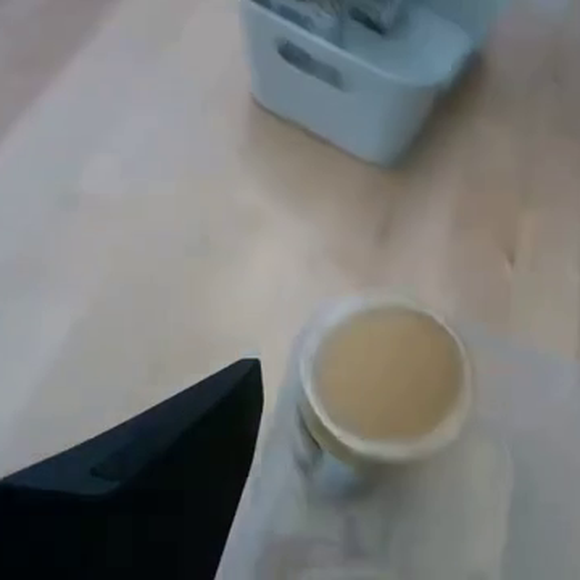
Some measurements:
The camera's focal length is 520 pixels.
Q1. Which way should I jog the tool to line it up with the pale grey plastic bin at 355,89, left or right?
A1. left

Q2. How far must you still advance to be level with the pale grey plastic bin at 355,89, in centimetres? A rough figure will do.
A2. 24cm

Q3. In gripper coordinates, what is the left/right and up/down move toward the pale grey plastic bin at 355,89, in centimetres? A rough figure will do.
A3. 2cm to the left, then 7cm up

